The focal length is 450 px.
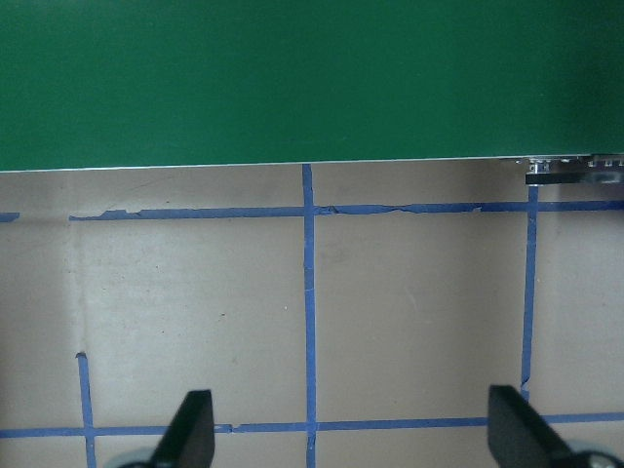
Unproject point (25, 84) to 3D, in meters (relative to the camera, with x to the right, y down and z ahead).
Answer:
(-0.246, -0.128, 0.385)

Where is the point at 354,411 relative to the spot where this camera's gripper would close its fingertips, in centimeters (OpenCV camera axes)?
(3.4, 14.2, 34.9)

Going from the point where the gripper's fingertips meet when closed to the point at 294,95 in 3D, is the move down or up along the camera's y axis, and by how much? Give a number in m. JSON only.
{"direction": "up", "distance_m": 0.177}

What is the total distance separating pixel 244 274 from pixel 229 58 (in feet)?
0.717

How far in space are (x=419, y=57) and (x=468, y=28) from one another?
48mm

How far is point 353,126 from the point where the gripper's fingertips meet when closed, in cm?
27.9

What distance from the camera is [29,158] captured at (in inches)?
15.45

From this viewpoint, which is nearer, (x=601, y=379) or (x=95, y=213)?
(x=95, y=213)

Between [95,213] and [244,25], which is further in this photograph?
[95,213]

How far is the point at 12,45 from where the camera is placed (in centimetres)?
38.1

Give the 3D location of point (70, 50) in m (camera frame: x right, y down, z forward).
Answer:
(-0.206, -0.156, 0.382)

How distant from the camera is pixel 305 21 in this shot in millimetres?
384

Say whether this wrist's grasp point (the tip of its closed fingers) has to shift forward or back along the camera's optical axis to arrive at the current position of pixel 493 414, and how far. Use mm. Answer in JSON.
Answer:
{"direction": "back", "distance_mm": 19}

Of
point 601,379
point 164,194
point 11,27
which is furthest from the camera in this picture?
point 601,379

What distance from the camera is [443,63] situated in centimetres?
39.1

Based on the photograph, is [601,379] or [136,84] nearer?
[136,84]

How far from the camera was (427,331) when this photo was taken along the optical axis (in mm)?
499

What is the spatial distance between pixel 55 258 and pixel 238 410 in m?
0.258

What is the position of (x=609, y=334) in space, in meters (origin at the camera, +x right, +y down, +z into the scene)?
(0.330, 0.113, 0.503)

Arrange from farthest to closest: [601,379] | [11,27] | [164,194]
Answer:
[601,379], [164,194], [11,27]

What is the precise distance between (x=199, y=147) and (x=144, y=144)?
0.047 meters

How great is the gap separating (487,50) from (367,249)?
22.0cm

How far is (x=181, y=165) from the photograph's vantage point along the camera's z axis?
394 mm

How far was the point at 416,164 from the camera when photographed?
1.560ft

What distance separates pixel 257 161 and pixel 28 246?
0.912 feet

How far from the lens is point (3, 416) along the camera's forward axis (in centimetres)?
50.3

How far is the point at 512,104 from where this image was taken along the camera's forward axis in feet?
1.298
